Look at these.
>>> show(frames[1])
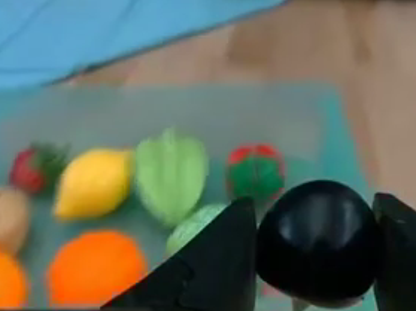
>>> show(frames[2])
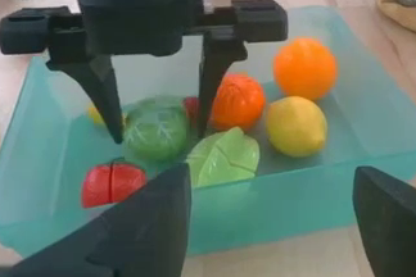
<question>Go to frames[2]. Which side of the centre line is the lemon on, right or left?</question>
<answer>right</answer>
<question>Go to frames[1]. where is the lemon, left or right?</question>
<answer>left</answer>
